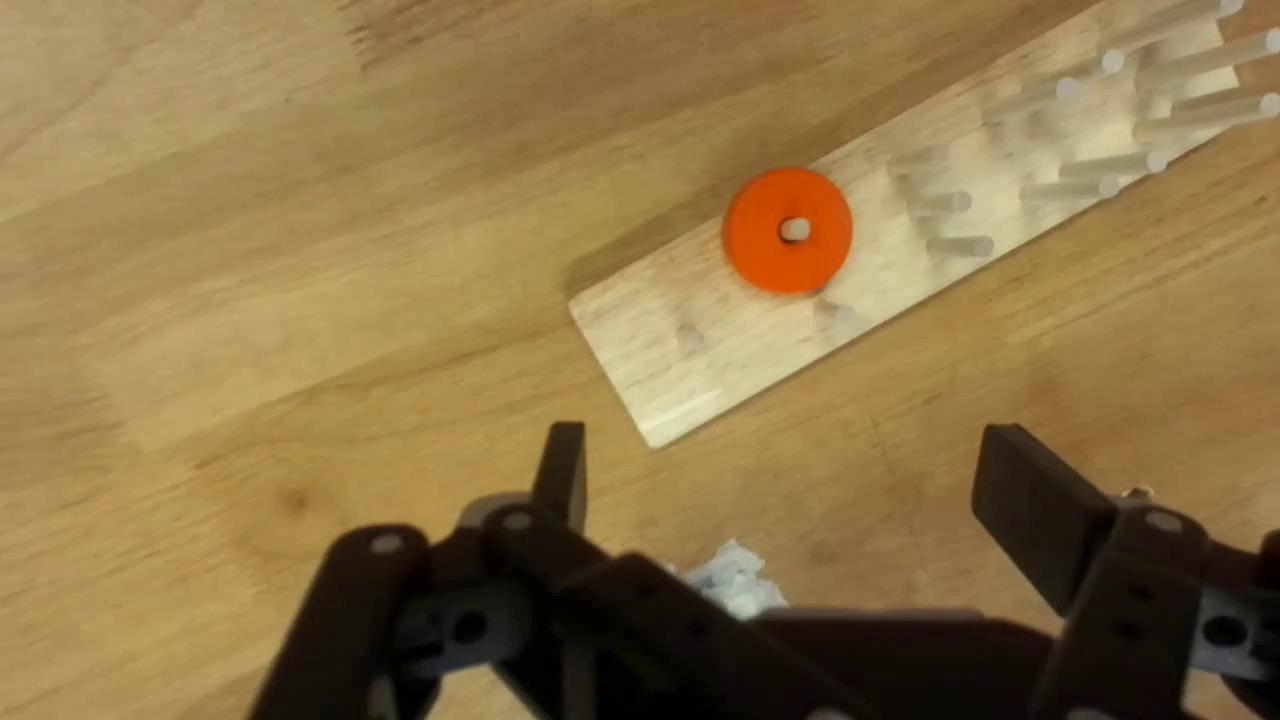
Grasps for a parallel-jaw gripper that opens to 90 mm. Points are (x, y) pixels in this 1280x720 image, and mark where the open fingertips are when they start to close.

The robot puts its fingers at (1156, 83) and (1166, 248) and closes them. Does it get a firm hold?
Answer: No

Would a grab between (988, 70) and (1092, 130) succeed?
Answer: Yes

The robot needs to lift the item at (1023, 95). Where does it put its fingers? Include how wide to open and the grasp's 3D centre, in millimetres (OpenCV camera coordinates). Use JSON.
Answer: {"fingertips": [[1021, 47], [1063, 138]], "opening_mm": 30, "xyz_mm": [117, -79, 214]}

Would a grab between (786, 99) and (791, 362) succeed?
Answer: Yes

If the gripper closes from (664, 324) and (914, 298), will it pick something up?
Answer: No

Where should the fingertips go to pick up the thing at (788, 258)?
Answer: [[775, 132], [795, 329]]

